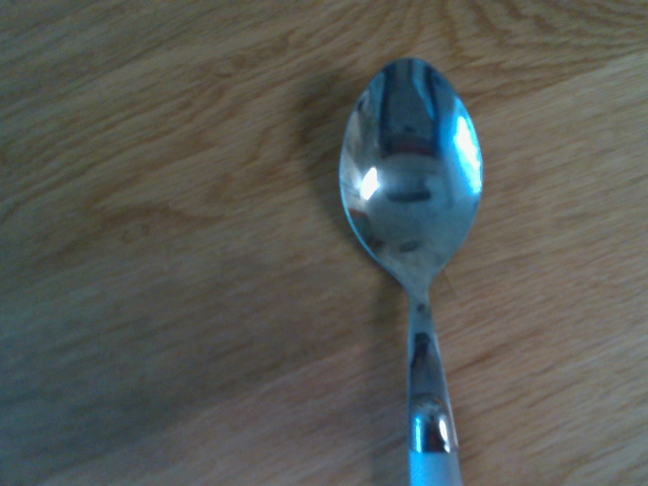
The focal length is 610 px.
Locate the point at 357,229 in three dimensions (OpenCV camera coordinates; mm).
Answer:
(9, -2, 176)

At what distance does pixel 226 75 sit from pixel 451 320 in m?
0.103

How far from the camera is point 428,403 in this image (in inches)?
6.67

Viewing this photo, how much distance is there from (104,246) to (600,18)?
172mm

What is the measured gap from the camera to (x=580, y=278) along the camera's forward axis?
184 millimetres

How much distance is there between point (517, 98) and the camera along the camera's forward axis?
0.194m

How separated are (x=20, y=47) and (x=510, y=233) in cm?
16.5

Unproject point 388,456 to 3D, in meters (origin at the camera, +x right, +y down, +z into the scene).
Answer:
(0.018, 0.063, 0.177)

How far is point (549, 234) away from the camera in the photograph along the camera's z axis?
187 millimetres

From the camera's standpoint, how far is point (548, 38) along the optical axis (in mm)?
198

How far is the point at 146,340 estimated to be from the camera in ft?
0.598

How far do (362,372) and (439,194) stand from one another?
0.056 meters

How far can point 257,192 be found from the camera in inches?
7.44

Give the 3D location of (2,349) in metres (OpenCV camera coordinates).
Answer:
(-0.095, 0.033, 0.182)

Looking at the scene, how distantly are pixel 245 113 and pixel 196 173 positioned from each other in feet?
0.080

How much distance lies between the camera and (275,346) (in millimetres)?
181

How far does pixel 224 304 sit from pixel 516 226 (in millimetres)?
91

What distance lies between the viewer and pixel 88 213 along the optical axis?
188 millimetres
